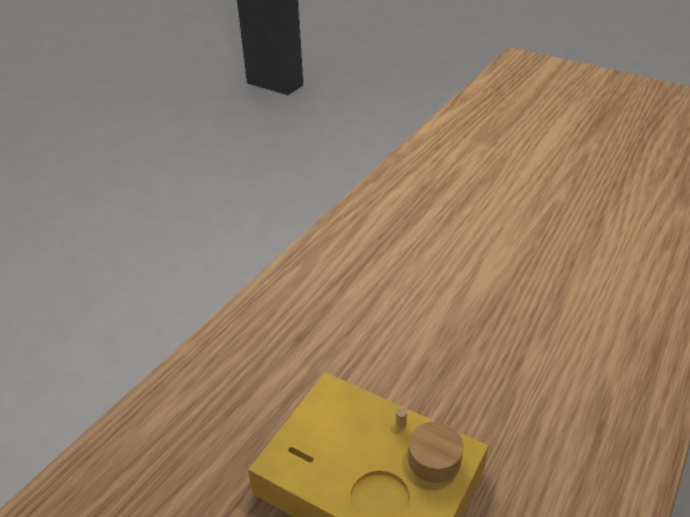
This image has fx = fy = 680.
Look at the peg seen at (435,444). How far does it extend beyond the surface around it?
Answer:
2.1 cm
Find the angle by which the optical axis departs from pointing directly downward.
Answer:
50 deg
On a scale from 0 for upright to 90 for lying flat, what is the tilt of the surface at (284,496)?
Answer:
1 deg
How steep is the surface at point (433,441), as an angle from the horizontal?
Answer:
0 deg
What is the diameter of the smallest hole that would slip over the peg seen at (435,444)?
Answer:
4.7 cm
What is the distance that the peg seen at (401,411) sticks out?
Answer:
1.9 cm
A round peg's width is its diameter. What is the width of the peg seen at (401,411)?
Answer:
1.0 cm
